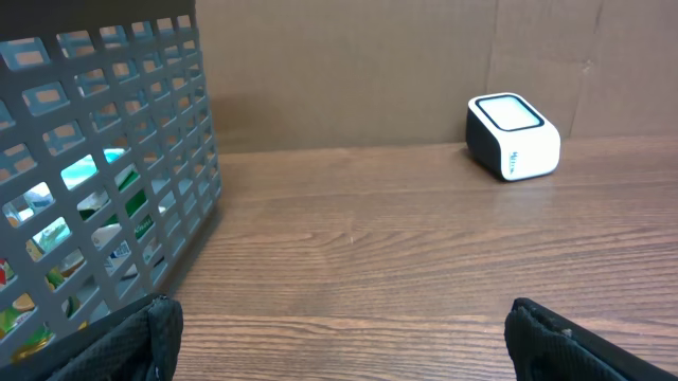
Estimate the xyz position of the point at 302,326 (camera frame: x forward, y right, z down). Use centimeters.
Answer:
(29.7, -3.3, 11.7)

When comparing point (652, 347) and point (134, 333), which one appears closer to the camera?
point (134, 333)

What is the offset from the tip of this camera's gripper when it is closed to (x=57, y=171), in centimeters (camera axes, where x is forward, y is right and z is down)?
(9.6, -15.8, -4.5)

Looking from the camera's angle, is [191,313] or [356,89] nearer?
[191,313]

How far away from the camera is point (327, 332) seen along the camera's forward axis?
0.289 meters

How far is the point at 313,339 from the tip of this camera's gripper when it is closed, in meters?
0.211

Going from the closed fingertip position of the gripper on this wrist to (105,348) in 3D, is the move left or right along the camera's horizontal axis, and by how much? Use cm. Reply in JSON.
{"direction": "left", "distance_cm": 4.6}

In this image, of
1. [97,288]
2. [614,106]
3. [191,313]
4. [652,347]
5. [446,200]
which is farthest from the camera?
[614,106]

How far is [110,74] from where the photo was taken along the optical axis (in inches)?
9.02

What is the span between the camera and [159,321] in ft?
0.285

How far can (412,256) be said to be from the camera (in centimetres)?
36.0

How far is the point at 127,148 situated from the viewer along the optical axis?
252 mm

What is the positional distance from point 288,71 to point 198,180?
29.6 centimetres

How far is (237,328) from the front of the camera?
0.300 metres

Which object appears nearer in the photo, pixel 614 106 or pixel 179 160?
pixel 179 160

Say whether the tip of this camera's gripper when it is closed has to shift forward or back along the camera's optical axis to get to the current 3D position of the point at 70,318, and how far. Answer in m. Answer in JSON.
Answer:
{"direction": "forward", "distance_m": 0.111}

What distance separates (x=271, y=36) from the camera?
557 millimetres

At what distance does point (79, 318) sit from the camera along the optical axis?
212 millimetres

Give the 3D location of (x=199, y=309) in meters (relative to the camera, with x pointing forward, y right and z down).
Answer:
(0.324, -0.133, 0.112)

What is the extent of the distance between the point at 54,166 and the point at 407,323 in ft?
0.882

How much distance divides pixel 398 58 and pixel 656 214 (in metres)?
0.391

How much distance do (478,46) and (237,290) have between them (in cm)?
48.7

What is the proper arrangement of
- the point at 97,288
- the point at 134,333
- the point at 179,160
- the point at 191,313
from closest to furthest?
the point at 134,333 → the point at 97,288 → the point at 191,313 → the point at 179,160

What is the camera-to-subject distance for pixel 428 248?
0.369 m

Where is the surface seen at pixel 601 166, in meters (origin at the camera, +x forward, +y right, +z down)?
(0.484, 0.370, -0.035)

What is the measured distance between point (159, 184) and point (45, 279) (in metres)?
0.127

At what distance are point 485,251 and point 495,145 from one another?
170 mm
